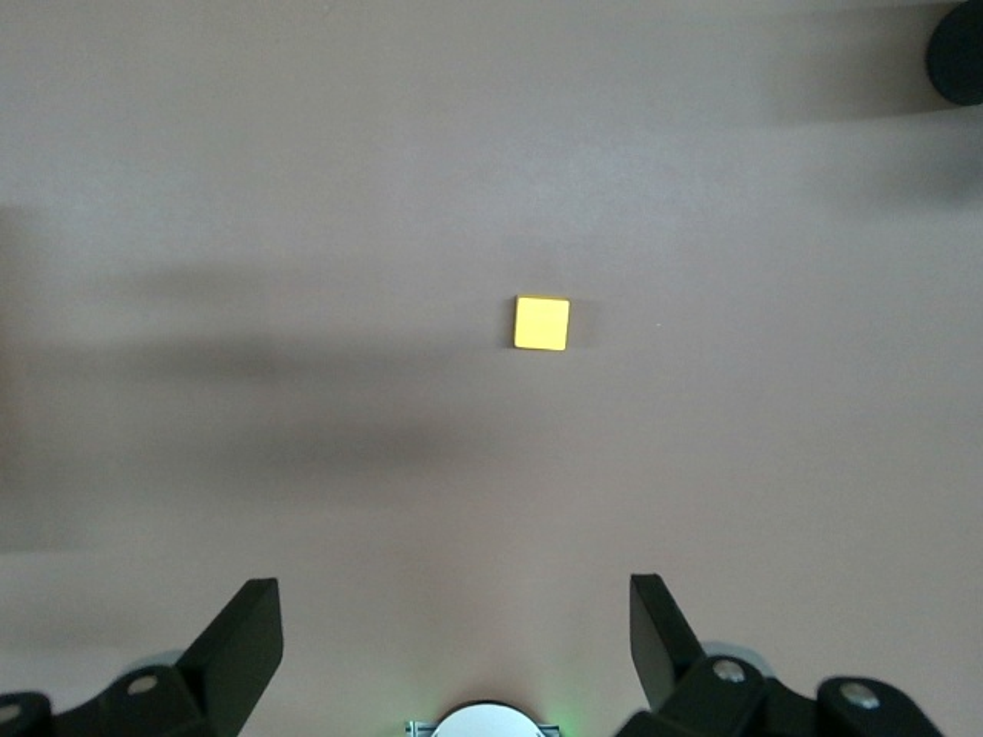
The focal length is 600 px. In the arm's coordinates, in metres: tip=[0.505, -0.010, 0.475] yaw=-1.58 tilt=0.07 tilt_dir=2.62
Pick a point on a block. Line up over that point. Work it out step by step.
Block: pixel (541, 326)
Going straight down, the gripper lands at: (495, 347)
Error right in the picture ≈ 0.046 m
Error up in the picture ≈ 0.026 m
Picture right, in the arm's axes = (cos(yaw), sin(yaw)) = (cos(-1.58), sin(-1.58)) = (-0.009, -1.000)
Picture up, in the arm's axes = (-sin(yaw), cos(yaw)) = (1.000, -0.009)
Move = error right * picture right + error up * picture up = 0.046 * (-0.009, -1.000) + 0.026 * (1.000, -0.009) = (0.026, -0.046) m
Goal = tip + move = (0.505, -0.010) + (0.026, -0.046) = (0.531, -0.056) m
Length of the move = sqrt(0.026^2 + (-0.046)^2) = 0.053 m
Already lined up (within 0.02 m)? 0.053 >= 0.02, so no
